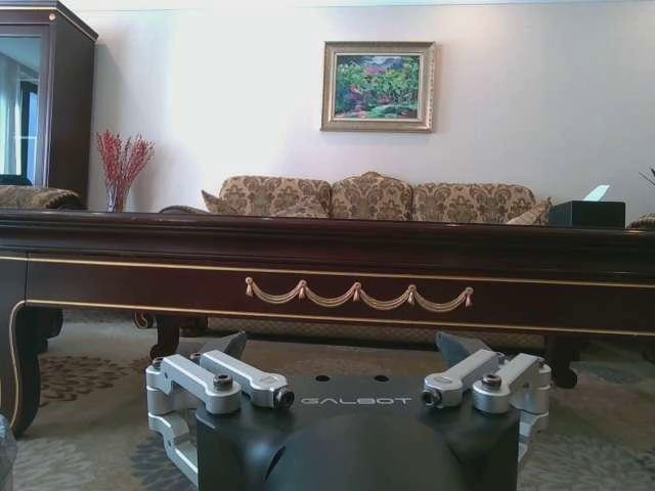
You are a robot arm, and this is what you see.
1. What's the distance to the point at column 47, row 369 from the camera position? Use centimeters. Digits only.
138.4
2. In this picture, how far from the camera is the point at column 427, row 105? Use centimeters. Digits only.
285.5
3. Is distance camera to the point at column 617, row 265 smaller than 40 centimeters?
no
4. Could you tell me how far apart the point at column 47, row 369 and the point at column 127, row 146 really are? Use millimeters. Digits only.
2051
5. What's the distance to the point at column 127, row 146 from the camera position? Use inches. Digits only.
117.5
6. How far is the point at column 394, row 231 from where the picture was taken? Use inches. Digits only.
30.3
